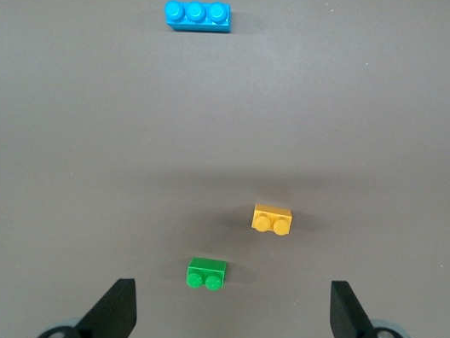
**Question:** If a scanner read this picture from top to bottom, which of the green two-stud brick at (x=204, y=271) or the yellow block at (x=268, y=218) would get scanned last?
**Answer:** the green two-stud brick

**Question:** To make the yellow block at (x=268, y=218) bump the blue three-stud brick at (x=195, y=15) by a sideways shove, should the shove go rightward or leftward, as the camera sees it?
**Answer:** leftward

**Question:** Approaching the blue three-stud brick at (x=195, y=15) to sweep it apart from the yellow block at (x=268, y=218): come at it from the right or left, in camera terms?
**Answer:** right

